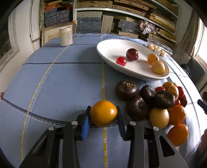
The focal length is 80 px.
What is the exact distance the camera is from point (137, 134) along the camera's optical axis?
0.06 meters

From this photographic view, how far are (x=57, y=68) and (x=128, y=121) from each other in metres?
0.21

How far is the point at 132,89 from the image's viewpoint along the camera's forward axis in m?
0.14

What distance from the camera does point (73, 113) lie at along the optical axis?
12.1 cm

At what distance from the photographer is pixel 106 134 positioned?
10.6 centimetres

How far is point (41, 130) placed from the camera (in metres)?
0.09

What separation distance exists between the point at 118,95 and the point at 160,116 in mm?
85

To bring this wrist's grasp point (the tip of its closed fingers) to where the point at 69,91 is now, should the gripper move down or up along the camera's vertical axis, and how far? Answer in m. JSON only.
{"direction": "up", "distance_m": 0.028}

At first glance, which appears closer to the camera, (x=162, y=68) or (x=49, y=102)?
(x=49, y=102)

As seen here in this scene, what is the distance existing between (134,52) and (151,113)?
7.04 inches

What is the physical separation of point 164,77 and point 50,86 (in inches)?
10.44

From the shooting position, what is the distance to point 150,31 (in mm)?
891

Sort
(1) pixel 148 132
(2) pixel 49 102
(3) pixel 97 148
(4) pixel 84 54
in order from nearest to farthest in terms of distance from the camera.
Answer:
(1) pixel 148 132 → (3) pixel 97 148 → (2) pixel 49 102 → (4) pixel 84 54

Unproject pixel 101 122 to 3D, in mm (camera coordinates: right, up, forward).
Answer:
(-2, -43, 92)

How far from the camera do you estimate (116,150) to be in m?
0.09

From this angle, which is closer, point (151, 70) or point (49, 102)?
point (49, 102)

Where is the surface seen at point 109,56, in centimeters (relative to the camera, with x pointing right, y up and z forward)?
(1.6, 10.1, 23.6)

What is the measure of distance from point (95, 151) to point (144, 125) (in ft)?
0.30

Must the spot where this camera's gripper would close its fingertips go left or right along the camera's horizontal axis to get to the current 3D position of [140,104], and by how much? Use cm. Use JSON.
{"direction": "right", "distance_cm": 6.1}

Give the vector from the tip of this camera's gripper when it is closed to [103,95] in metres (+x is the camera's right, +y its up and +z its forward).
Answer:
(0.000, 0.021, 0.020)

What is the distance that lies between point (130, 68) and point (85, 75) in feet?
0.40

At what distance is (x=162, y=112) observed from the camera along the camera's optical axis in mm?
103

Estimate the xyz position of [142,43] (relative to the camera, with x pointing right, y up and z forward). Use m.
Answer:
(0.267, 0.312, 0.450)

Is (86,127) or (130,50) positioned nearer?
(86,127)

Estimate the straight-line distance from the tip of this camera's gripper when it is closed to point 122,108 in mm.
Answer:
34

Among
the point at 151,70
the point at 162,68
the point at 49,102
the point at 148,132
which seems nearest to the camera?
the point at 148,132

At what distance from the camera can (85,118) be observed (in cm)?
8.6
